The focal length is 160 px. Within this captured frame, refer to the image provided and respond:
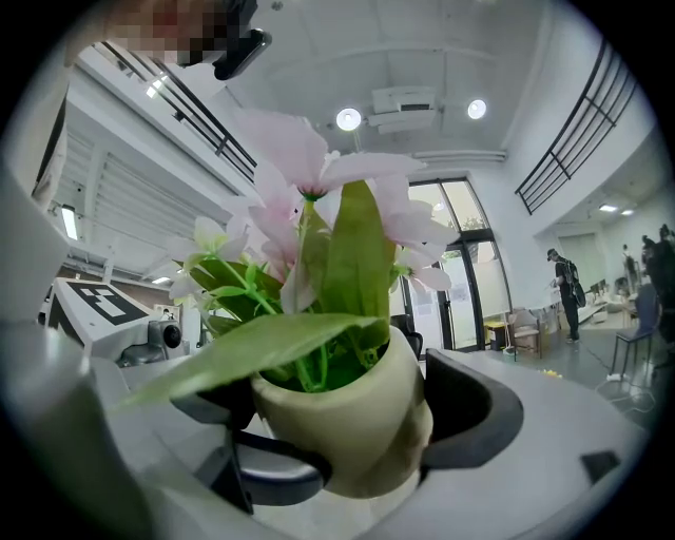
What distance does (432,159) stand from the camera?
3171 mm

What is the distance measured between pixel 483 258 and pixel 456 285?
0.981 metres

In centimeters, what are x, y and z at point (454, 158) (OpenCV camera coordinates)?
(304.3, -290.3, 304.2)

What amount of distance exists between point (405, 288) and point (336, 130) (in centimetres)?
409.6

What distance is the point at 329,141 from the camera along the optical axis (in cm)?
347.0

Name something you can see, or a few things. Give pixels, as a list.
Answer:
- pot [364, 427]

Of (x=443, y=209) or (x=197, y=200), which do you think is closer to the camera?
(x=197, y=200)

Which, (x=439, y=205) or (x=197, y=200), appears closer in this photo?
(x=197, y=200)

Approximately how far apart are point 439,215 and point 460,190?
3.759 feet

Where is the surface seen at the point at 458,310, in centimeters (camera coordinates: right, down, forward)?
(254.2, 84.0, 279.1)

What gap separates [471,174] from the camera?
9.957ft

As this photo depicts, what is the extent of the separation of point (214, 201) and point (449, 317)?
425.1 centimetres

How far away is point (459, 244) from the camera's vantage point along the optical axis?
10.149ft

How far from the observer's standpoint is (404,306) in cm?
314.6

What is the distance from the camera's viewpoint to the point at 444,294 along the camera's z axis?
295.1 cm

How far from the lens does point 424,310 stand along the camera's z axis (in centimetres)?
300.5

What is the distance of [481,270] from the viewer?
9.230ft
